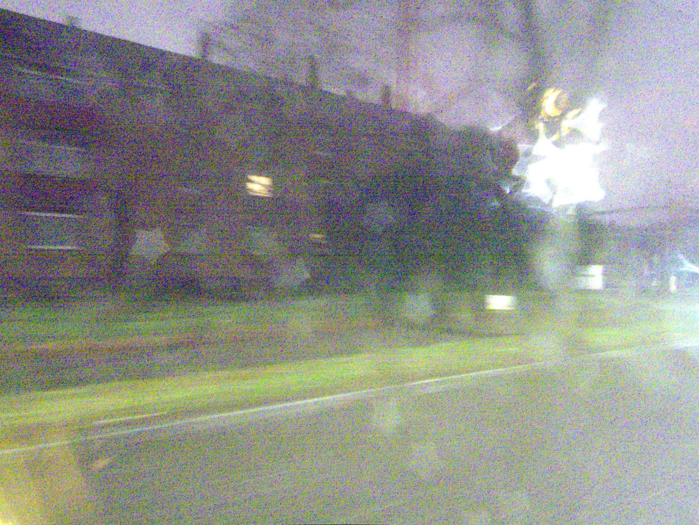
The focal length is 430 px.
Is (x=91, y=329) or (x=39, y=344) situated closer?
(x=39, y=344)

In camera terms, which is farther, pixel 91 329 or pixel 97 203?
pixel 97 203

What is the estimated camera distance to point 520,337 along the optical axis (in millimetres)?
8003

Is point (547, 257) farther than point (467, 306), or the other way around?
point (467, 306)

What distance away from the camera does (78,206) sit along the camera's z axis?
1804 cm

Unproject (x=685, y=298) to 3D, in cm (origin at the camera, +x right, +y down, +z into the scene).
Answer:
(2192, 224, 2847)

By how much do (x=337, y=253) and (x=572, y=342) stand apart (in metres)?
10.1

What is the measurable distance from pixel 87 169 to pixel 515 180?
688 inches

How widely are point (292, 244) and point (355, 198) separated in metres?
9.06

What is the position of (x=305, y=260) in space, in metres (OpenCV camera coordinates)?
(-2.44, -0.09, 23.81)

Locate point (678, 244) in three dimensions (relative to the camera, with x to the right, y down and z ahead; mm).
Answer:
(29796, -1573, 39496)

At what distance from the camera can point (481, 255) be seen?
46.0ft

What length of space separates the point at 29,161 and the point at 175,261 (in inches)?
268

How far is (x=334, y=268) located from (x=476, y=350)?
9.56 metres

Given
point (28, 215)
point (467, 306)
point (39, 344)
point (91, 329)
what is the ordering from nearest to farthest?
point (39, 344), point (91, 329), point (467, 306), point (28, 215)

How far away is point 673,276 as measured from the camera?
1138 inches

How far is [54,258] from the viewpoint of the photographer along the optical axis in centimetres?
1769

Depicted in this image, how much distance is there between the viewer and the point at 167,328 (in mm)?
8073

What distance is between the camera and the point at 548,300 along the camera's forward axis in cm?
821

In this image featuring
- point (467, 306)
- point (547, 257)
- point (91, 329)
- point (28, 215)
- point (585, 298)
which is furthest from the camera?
point (28, 215)

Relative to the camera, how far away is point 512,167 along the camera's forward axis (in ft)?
54.7

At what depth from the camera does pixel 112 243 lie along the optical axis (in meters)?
18.8

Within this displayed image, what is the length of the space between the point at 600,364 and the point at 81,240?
63.1 feet
